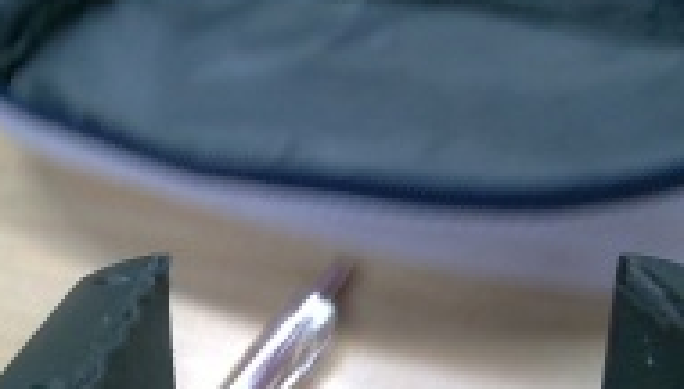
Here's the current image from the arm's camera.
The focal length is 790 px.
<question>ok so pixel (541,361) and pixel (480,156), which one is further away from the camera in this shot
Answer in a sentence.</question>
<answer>Pixel (480,156) is more distant.</answer>
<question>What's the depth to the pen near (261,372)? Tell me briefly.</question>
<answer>18.8 centimeters, roughly.</answer>
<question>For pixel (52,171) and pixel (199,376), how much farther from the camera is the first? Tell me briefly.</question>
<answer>Close to 5.5 centimeters.</answer>
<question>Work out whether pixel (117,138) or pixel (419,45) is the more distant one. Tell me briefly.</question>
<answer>Pixel (419,45), I'd say.</answer>
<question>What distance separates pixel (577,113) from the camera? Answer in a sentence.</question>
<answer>That's 21.3 centimeters.</answer>
